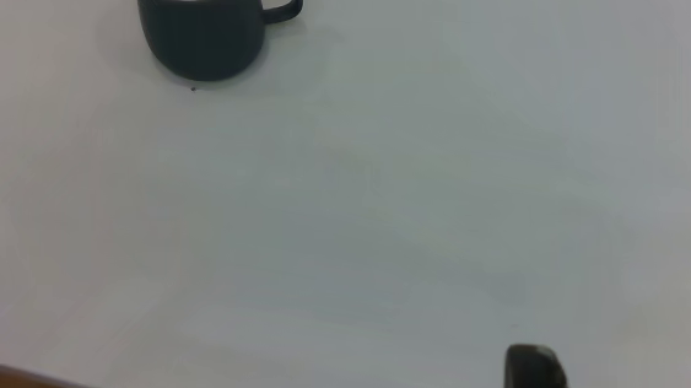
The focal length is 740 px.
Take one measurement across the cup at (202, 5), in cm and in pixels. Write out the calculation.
Actual span ~ 13.0 cm
Opposite edges: (139, 5), (302, 5)
Span in pixels = 302 - 139 = 163 px
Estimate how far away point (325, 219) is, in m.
0.535
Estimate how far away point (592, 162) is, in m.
0.569
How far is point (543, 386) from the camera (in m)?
0.108
